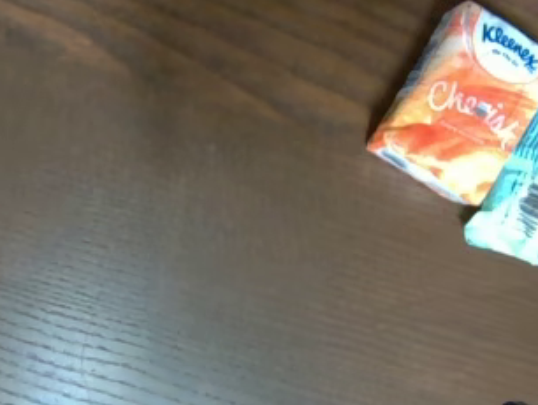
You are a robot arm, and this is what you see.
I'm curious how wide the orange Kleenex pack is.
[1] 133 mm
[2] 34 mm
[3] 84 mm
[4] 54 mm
[4] 54 mm
